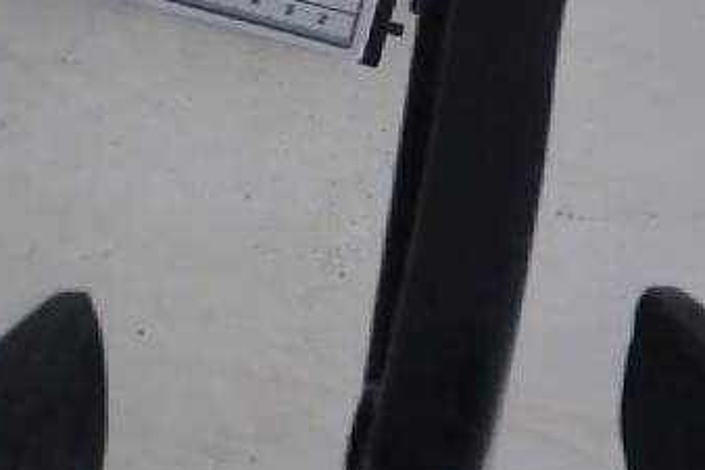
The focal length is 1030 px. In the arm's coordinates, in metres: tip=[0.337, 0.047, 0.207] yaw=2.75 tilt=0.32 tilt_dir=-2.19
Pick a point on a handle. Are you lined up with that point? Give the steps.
Handle: pixel (470, 195)
Going straight down, the gripper lands at: (367, 361)
Gap right in the image ≈ 0.008 m
Gap up in the image ≈ 0.023 m
Image right, in the arm's axes = (cos(yaw), sin(yaw)) = (cos(2.75), sin(2.75)) = (-0.924, 0.382)
Image up, in the arm's axes = (-sin(yaw), cos(yaw)) = (-0.382, -0.924)
Move = gap right * image right + gap up * image up = 0.008 * (-0.924, 0.382) + 0.023 * (-0.382, -0.924) = (-0.016, -0.018) m
Goal = tip + move = (0.337, 0.047) + (-0.016, -0.018) = (0.321, 0.029) m
Distance to move = sqrt((-0.016)^2 + (-0.018)^2) = 0.024 m
Lined up (within 0.02 m)? 0.024 >= 0.02, so no
